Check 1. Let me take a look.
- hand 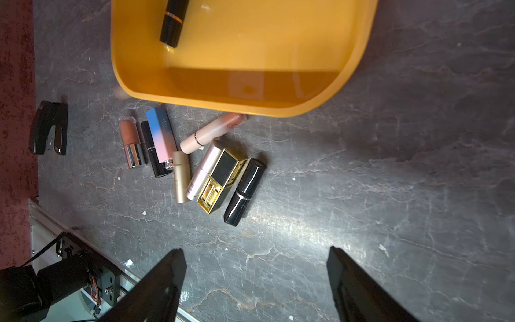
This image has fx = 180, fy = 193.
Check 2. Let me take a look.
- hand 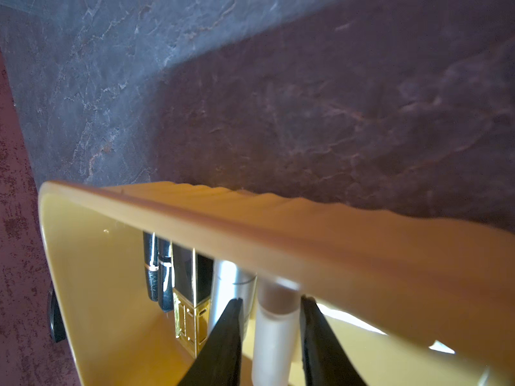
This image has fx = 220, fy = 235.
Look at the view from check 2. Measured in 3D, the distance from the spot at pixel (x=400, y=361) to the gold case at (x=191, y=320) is 4.3 inches.
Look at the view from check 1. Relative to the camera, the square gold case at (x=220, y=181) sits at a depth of 8.1 inches.
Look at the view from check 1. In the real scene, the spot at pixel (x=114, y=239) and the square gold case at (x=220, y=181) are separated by 11.3 inches, point to point.
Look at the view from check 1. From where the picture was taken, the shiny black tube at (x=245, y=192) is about 7.8 inches away.
